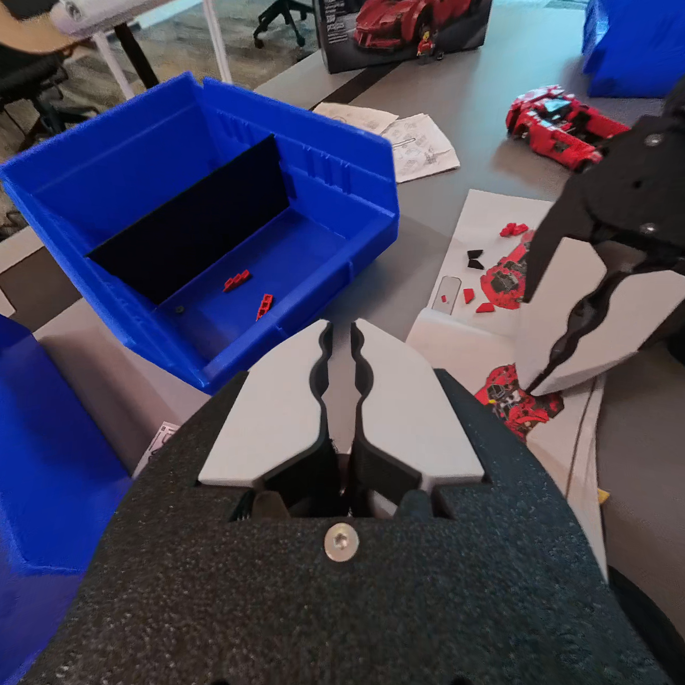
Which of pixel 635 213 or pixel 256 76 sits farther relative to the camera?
pixel 256 76

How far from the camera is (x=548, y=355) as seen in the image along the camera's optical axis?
169 mm

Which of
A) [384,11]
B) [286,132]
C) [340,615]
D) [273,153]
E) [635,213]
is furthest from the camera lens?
[384,11]

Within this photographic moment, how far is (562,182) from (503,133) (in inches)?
4.47

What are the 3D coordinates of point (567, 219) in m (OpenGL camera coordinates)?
(0.126, 0.068, -0.161)

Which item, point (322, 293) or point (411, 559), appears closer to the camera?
point (411, 559)

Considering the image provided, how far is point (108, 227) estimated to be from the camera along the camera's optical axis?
0.33 metres

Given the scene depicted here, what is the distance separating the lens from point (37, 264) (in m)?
0.35

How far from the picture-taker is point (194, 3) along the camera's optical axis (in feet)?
11.18

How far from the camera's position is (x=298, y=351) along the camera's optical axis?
0.10 metres

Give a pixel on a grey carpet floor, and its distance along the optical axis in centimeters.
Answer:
(237, 33), 274.4 centimeters

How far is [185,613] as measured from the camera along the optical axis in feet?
0.14

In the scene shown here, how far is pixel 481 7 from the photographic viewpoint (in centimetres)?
44.4

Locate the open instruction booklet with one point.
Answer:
[493, 333]

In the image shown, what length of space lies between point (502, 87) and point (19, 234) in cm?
69.7

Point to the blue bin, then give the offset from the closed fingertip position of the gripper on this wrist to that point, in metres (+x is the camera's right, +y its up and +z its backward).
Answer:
(207, 229), offset (-0.131, 0.101, -0.136)

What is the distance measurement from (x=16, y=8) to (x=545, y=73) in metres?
0.61

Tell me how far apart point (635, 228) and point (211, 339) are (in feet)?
0.98

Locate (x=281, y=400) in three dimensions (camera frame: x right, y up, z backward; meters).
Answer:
(-0.018, -0.017, -0.084)

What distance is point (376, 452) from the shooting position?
0.07 metres

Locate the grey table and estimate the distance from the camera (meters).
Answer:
(482, 92), 0.416 meters
